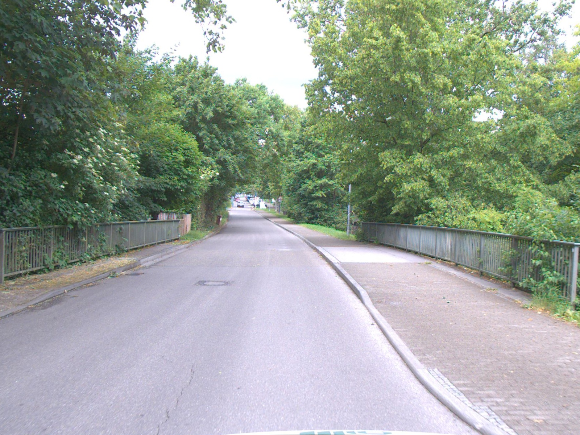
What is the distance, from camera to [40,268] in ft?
41.9

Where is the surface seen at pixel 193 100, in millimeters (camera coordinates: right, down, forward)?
(-6128, -7037, 37338)

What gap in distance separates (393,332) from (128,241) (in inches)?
528

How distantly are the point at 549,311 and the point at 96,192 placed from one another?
1073 centimetres

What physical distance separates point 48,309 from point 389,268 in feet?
27.6

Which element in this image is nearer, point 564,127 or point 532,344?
point 532,344

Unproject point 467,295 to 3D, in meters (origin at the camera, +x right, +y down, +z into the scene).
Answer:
(3.13, 1.31, 10.18)

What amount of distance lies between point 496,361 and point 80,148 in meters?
9.92

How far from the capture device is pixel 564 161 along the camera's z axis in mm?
29417

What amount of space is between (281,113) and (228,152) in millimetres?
37334

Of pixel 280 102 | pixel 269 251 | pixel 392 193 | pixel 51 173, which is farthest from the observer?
pixel 280 102

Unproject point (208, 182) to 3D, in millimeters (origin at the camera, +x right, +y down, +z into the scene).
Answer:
(-4970, -2034, 36173)

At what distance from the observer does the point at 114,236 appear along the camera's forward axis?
1775 centimetres

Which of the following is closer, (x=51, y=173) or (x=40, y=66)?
(x=40, y=66)

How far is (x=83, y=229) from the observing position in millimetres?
15025

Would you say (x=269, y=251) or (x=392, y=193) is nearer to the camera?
(x=269, y=251)

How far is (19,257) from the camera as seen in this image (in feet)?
39.0

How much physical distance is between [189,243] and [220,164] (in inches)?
549

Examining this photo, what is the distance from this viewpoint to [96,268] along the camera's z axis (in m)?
14.4

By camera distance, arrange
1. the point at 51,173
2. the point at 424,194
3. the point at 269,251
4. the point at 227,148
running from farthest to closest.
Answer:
the point at 227,148
the point at 269,251
the point at 424,194
the point at 51,173

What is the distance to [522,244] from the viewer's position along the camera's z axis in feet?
36.6

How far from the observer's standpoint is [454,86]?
957 inches

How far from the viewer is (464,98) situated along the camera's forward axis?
25712 millimetres
